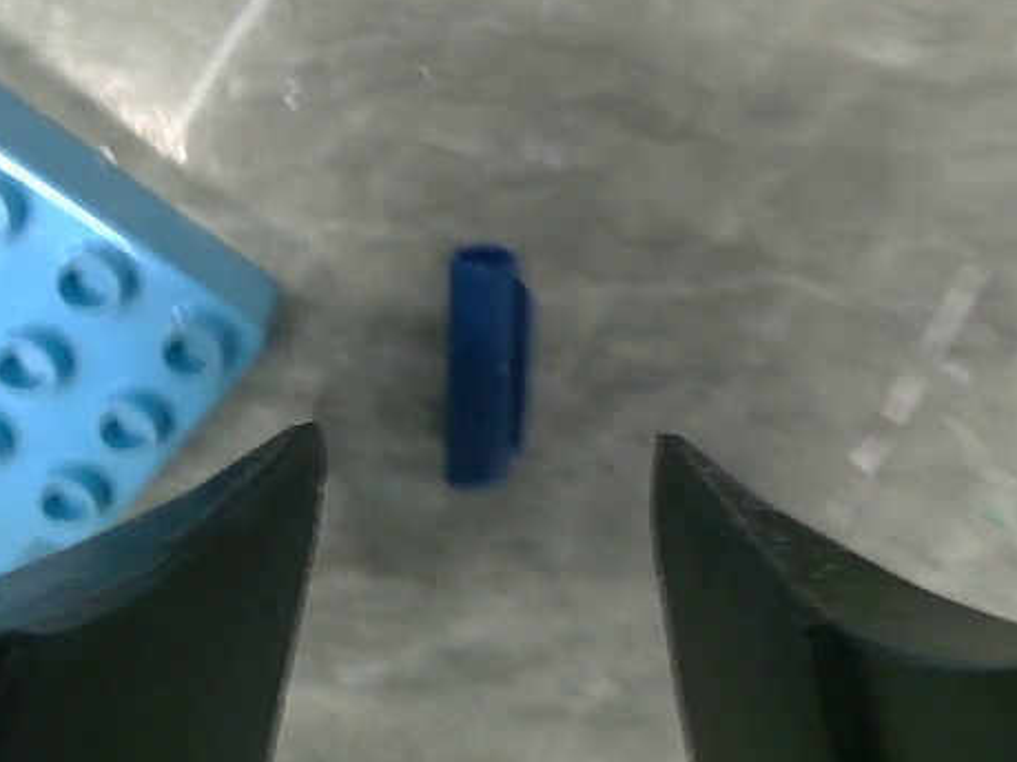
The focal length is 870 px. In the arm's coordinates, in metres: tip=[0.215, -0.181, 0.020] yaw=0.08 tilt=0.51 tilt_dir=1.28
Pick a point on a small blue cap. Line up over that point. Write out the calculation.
Small blue cap: pixel (486, 366)
Going straight down, the gripper lands at: (486, 445)
Gap right in the image ≈ 0.000 m
Gap up in the image ≈ 0.015 m
Image right, in the arm's axes = (cos(yaw), sin(yaw)) = (cos(0.08), sin(0.08)) = (0.997, 0.080)
Image up, in the arm's axes = (-sin(yaw), cos(yaw)) = (-0.080, 0.997)
Move = gap right × image right + gap up × image up = 0.000 × (0.997, 0.080) + 0.015 × (-0.080, 0.997) = (-0.001, 0.015) m
New position = tip + move = (0.215, -0.181) + (-0.001, 0.015) = (0.214, -0.166) m
Length of the move = √((-0.001)² + 0.015²) = 0.015 m
Lined up before moving (within 0.02 m)? 0.015 < 0.02, so yes
